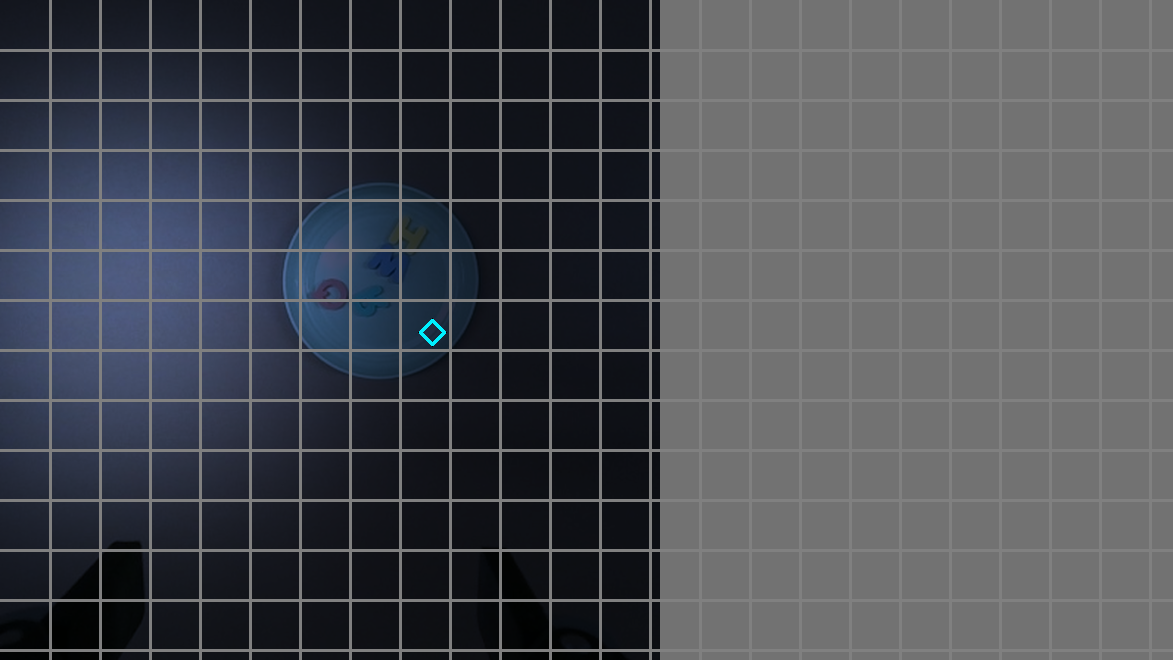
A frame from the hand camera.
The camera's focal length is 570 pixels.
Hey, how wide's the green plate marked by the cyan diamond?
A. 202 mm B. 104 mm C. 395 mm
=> A
